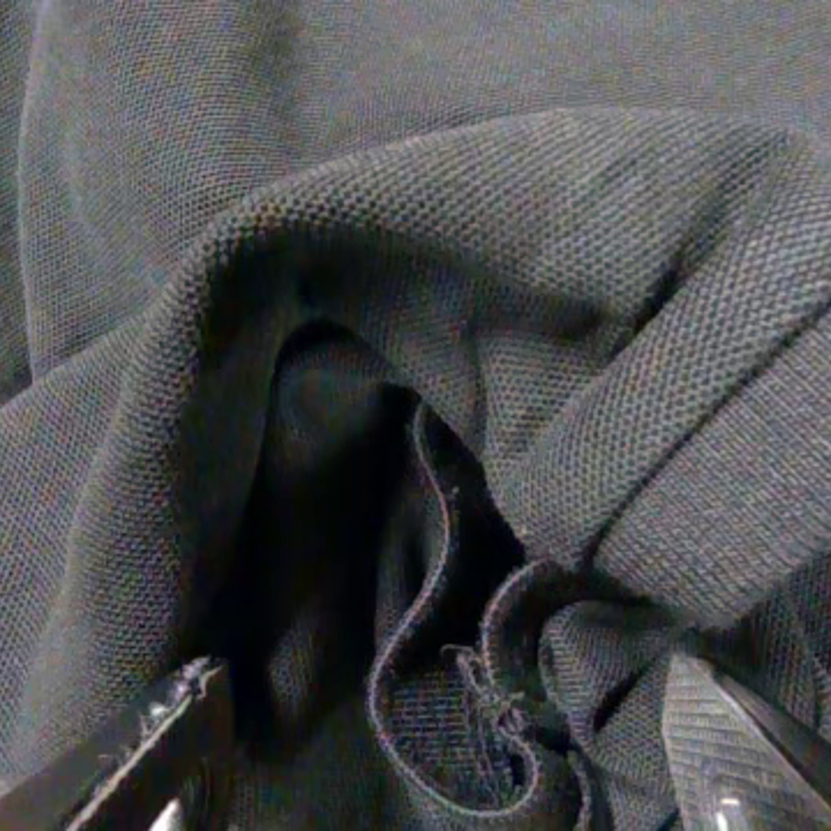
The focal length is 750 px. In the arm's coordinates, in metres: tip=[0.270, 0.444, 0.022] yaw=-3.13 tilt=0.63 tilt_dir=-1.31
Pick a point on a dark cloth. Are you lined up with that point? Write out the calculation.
Dark cloth: pixel (488, 379)
Going straight down, the gripper lands at: (472, 682)
Gap right in the image ≈ 0.005 m
Gap up in the image ≈ 0.036 m
Image right, in the arm's axes = (cos(yaw), sin(yaw)) = (cos(-3.13), sin(-3.13)) = (-1.000, -0.012)
Image up, in the arm's axes = (-sin(yaw), cos(yaw)) = (0.012, -1.000)
Move = gap right × image right + gap up × image up = 0.005 × (-1.000, -0.012) + 0.036 × (0.012, -1.000) = (-0.005, -0.036) m
Target = tip + move = (0.270, 0.444) + (-0.005, -0.036) = (0.265, 0.408) m
Length of the move = √((-0.005)² + (-0.036)²) = 0.036 m
Lined up (within 0.02 m)? 0.036 ≥ 0.02, so no
